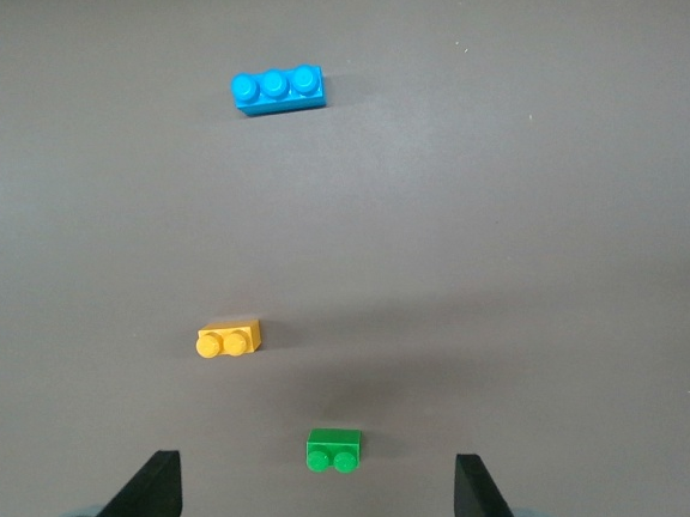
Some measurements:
Question: Sweeping a ruler's edge bottom-to-top across the picture, which object does it meet first, the yellow block at (235, 339) or the green brick at (331, 446)?
Answer: the green brick

Question: If the robot collected items in top-down order as shown in the photo, which of the yellow block at (235, 339) or the blue brick at (272, 91) would be collected earlier?
Answer: the blue brick

